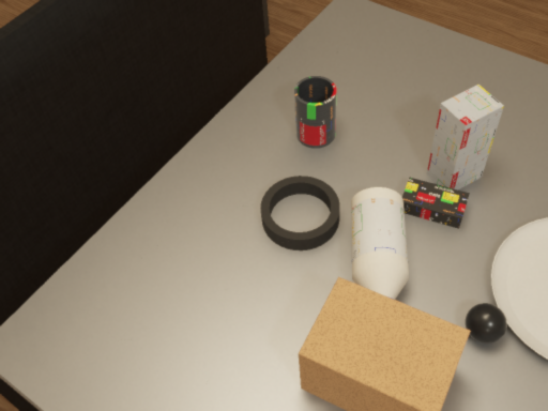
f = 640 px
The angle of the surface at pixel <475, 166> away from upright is 0°.
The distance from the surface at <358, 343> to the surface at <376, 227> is 15.7cm.
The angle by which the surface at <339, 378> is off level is 89°.
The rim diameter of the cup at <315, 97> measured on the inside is 4.7cm.
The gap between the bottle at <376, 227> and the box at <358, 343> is 0.4cm.
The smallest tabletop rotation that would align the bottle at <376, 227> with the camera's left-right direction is 87°.
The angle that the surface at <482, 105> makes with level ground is 0°.
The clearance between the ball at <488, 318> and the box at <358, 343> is 3.3cm.
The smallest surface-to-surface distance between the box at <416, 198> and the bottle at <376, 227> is 0.9cm.
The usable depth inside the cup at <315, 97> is 7.5cm.
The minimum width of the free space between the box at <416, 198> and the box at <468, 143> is 0.4cm.
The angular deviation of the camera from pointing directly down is 37°.
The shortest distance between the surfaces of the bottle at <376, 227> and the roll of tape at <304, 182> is 1.3cm.
